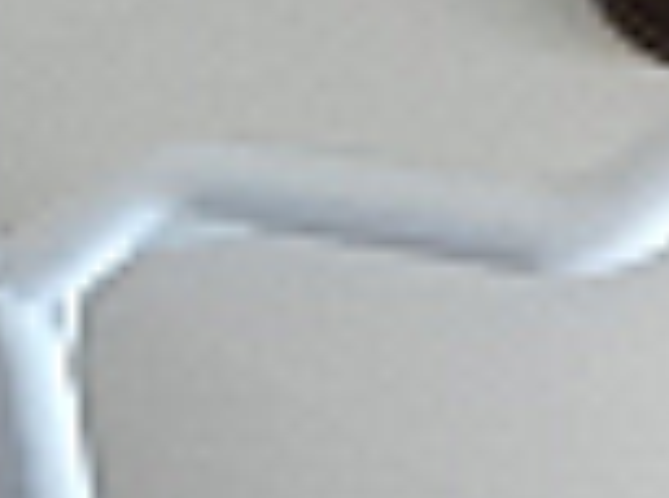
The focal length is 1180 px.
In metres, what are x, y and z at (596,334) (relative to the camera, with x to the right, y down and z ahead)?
(0.040, 0.013, 0.193)

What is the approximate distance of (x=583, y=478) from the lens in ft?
0.62

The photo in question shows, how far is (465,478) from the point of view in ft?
0.62

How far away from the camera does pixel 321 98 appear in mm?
204

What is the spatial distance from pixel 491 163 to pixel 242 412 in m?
0.06

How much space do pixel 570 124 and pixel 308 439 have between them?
0.220 feet

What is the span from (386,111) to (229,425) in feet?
0.19

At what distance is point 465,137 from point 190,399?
0.06 metres

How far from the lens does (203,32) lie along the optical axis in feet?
0.69

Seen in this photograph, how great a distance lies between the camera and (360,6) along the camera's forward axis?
208mm

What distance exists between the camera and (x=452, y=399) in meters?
0.19

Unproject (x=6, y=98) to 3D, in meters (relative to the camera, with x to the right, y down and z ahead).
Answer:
(-0.060, -0.028, 0.209)

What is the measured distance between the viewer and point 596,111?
20.1 cm

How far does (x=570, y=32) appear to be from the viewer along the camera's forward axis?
204 mm

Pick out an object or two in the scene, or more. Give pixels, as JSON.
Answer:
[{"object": "thin white hanger", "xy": [72, 242]}]
